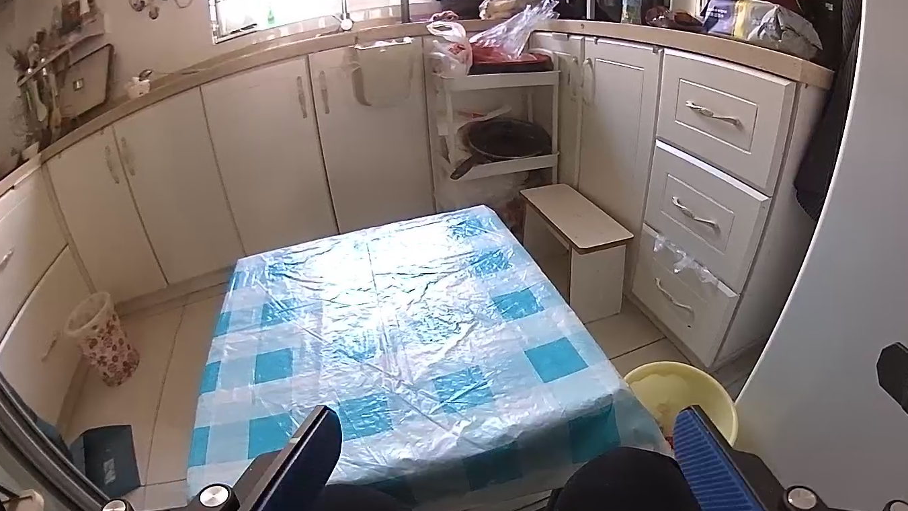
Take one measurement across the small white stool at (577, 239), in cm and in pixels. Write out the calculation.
Real size ≈ 41.7 cm
Opposite edges: (537, 188), (622, 297)
Size in pixels = sqrt((622 - 537)^2 + (297 - 188)^2) = 138 px
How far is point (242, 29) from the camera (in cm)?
124.3
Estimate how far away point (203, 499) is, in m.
0.062
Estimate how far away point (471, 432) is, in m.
0.391
